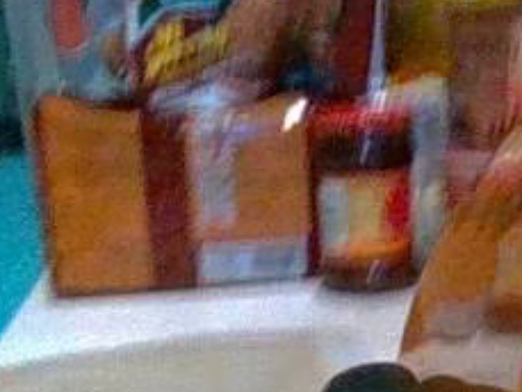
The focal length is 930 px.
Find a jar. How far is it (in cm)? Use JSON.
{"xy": [361, 137], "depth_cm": 52.0}
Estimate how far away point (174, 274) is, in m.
0.569
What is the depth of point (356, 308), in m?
0.515
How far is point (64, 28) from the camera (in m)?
0.576
